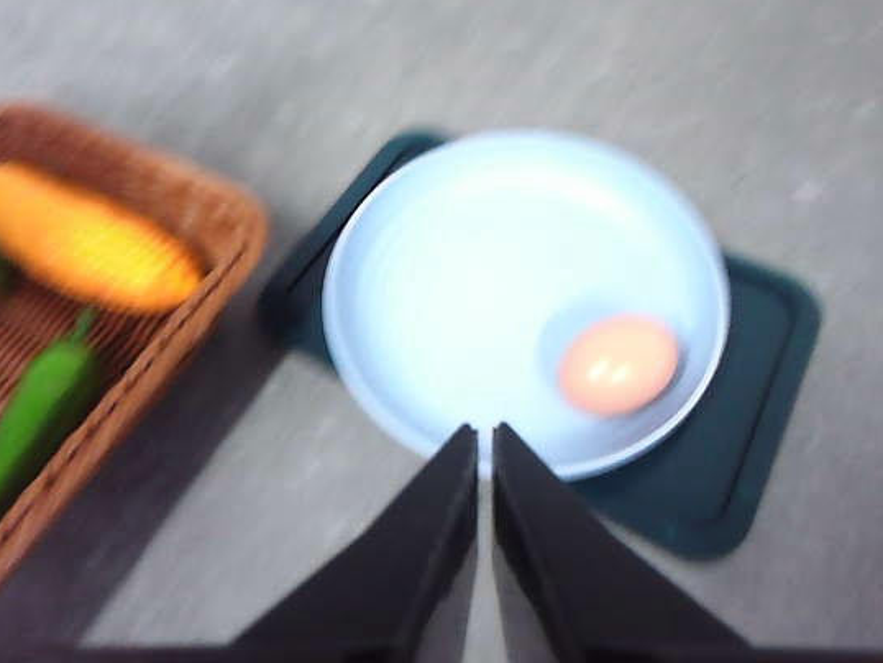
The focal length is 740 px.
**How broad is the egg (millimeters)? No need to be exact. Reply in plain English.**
Somewhere near 56 mm.

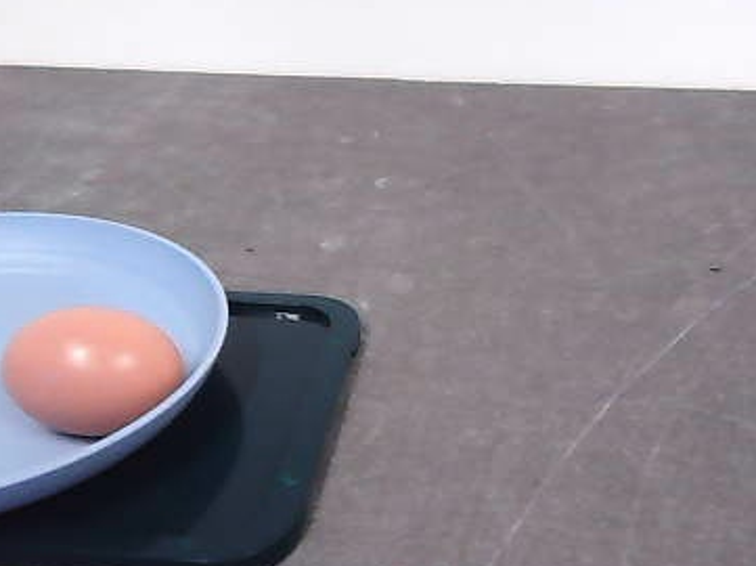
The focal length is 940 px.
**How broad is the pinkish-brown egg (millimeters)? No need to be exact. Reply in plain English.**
Somewhere near 49 mm.

